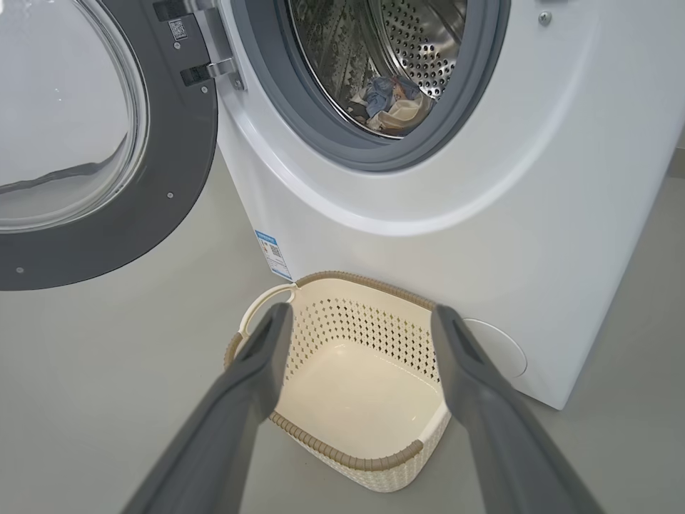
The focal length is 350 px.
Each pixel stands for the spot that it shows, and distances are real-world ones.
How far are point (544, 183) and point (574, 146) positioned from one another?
0.036m

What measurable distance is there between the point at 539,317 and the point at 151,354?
0.627 meters

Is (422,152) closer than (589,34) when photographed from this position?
No

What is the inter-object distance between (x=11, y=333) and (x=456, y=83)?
3.363ft

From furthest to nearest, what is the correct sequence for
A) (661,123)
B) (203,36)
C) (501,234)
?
(203,36) > (501,234) > (661,123)

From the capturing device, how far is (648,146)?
21.2 centimetres

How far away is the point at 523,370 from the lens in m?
0.404

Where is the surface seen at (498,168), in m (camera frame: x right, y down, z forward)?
(0.136, -0.078, 0.300)

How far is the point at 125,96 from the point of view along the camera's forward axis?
39.9 centimetres

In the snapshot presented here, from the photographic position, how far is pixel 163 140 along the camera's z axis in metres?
0.441

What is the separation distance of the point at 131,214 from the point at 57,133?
0.391 feet

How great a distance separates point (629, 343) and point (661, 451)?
0.490ft

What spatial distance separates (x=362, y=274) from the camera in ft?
1.679

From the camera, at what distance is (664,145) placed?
0.206m

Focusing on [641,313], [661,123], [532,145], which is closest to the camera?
[661,123]

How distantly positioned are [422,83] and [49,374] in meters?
0.839

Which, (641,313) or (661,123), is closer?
(661,123)

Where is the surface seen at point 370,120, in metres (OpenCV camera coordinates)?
(0.041, -0.194, 0.494)

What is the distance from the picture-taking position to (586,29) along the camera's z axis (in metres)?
0.208

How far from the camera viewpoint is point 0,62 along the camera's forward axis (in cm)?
32.8

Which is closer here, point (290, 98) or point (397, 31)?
point (290, 98)

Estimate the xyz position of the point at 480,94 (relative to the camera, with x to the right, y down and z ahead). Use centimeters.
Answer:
(11.4, -13.4, 28.2)

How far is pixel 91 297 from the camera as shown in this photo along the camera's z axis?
82.1 cm
